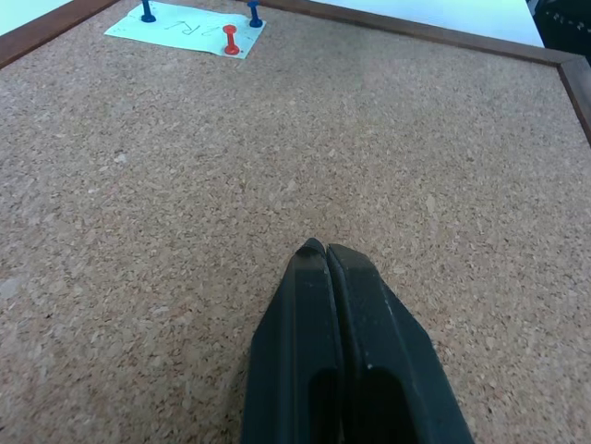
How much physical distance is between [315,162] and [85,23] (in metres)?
0.155

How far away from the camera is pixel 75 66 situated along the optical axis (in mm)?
163

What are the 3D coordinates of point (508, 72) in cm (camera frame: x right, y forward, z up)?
(11.8, 19.9, 8.5)

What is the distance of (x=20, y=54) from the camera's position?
0.164 meters

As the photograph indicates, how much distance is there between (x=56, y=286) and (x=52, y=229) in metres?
0.020

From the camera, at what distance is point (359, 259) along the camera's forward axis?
8.9 cm

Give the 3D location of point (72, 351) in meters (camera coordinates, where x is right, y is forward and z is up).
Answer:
(-0.053, 0.085, -0.030)

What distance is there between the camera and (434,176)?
13.7 centimetres

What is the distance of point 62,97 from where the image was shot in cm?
14.7

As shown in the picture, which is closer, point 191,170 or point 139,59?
point 191,170

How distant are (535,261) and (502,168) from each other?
4.5 centimetres

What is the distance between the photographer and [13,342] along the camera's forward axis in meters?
0.085

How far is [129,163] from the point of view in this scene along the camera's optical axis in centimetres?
12.6

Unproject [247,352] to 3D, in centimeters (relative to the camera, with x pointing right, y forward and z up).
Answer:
(-1.2, 8.9, -3.1)

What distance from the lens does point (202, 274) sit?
101 millimetres

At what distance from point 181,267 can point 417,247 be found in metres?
0.072

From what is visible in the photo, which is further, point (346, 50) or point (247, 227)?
point (346, 50)

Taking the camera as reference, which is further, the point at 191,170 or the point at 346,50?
the point at 346,50

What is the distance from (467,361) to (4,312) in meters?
0.117

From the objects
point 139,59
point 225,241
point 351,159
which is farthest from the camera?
point 139,59

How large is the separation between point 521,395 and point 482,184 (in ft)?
0.250

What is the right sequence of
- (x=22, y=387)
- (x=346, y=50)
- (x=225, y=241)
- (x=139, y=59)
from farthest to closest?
(x=346, y=50), (x=139, y=59), (x=225, y=241), (x=22, y=387)

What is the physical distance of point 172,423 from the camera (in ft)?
0.256
